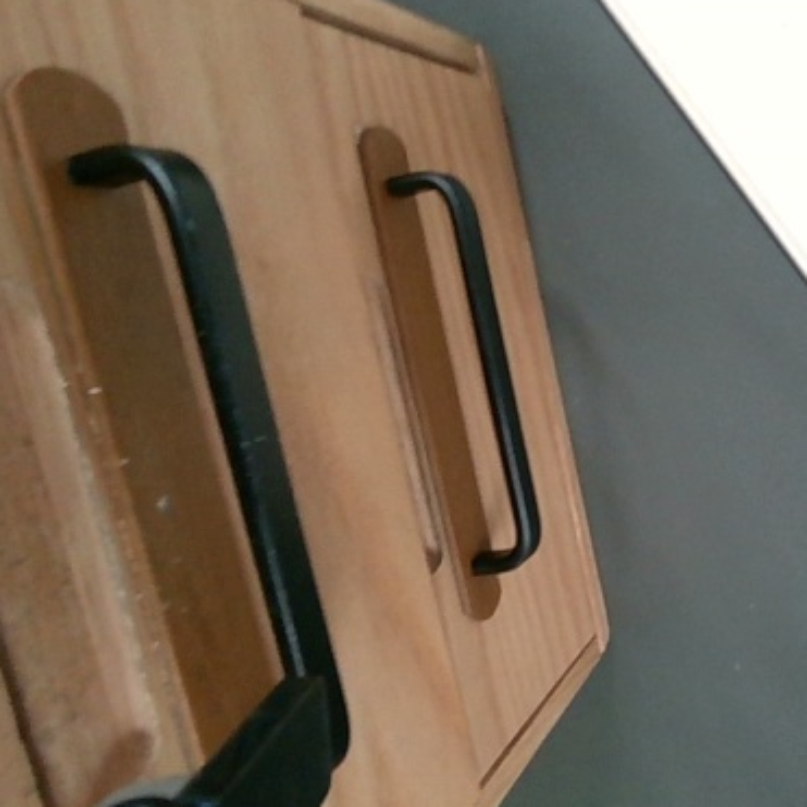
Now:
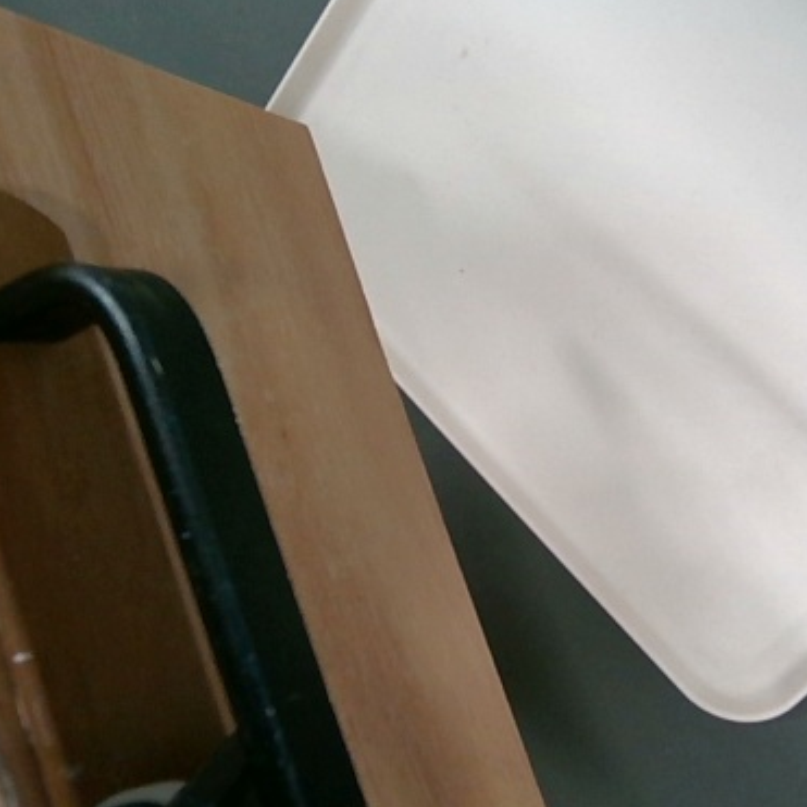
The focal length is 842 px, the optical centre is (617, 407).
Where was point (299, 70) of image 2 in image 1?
out of view
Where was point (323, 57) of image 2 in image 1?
out of view
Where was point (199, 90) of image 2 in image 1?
out of view
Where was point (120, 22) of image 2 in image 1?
out of view
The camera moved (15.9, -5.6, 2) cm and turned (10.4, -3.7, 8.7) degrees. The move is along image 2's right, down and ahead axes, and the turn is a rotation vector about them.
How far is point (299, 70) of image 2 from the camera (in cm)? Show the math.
Match in image 1: out of view, so can't triangulate
Estimated depth ≈ 41.8 cm
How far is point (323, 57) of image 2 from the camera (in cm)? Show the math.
Match in image 1: out of view, so can't triangulate
Estimated depth ≈ 41.8 cm
